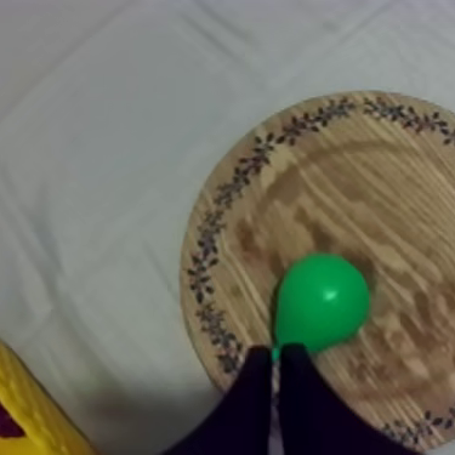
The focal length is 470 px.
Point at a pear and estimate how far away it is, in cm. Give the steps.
Location: (322, 301)
Opposite edges: (320, 254), (320, 351)
Span in pixels = 351 − 254 = 97 px
Real span ≈ 7.7 cm
Distance = focal length × real span / span in pixels = 470 × 7.7 / 97 = 37.3 cm
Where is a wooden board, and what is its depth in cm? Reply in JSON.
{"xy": [441, 229], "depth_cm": 40.9}
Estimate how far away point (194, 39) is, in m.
0.509
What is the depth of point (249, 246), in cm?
42.3
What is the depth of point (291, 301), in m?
0.362
